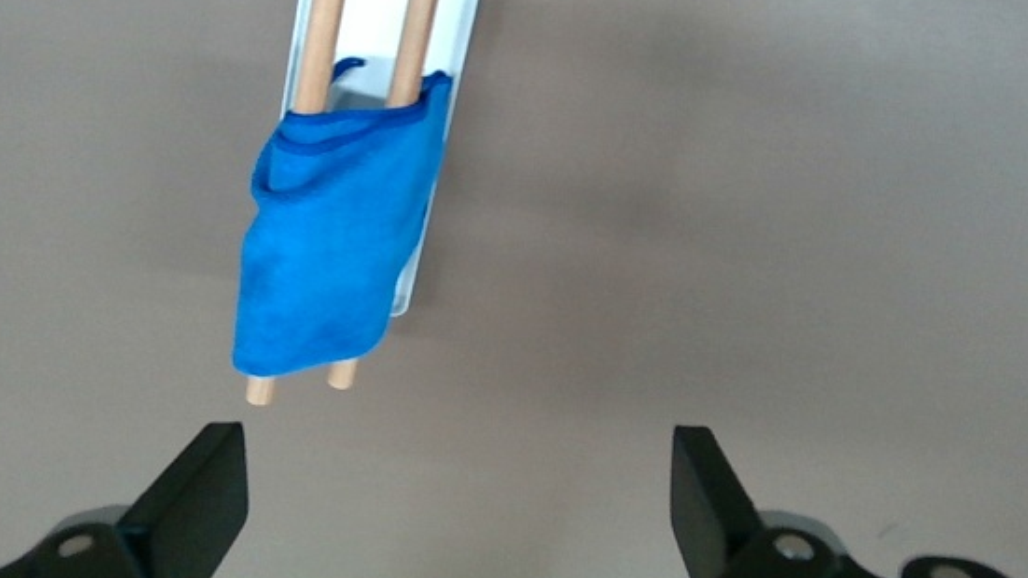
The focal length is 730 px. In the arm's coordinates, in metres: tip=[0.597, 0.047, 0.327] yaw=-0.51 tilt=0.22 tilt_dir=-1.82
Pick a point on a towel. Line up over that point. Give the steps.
Towel: at (334, 235)
Where the gripper would land: (458, 142)
Offset right in the image: about -0.062 m
Offset up in the image: about -0.016 m
Image right, in the arm's axes = (cos(yaw), sin(yaw)) = (cos(-0.51), sin(-0.51)) = (0.873, -0.488)
Image up, in the arm's axes = (-sin(yaw), cos(yaw)) = (0.488, 0.873)
Move = offset right * image right + offset up * image up = -0.062 * (0.873, -0.488) + (-0.016) * (0.488, 0.873) = (-0.062, 0.016) m
Goal = tip + move = (0.597, 0.047) + (-0.062, 0.016) = (0.535, 0.063) m
Length of the move = sqrt((-0.062)^2 + 0.016^2) = 0.064 m
Lined up before the move (within 0.02 m)? 0.064 >= 0.02, so no
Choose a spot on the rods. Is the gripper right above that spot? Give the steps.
Rods: at (329, 21)
Where the gripper would land: (458, 142)
Offset right in the image: about -0.054 m
Offset up in the image: about 0.089 m
Image right, in the arm's axes = (cos(yaw), sin(yaw)) = (cos(-0.51), sin(-0.51)) = (0.873, -0.488)
Image up, in the arm's axes = (-sin(yaw), cos(yaw)) = (0.488, 0.873)
Move = offset right * image right + offset up * image up = -0.054 * (0.873, -0.488) + 0.089 * (0.488, 0.873) = (-0.004, 0.104) m
Goal = tip + move = (0.597, 0.047) + (-0.004, 0.104) = (0.593, 0.151) m
Length of the move = sqrt((-0.004)^2 + 0.104^2) = 0.104 m
Lined up (within 0.02 m)? 0.104 >= 0.02, so no
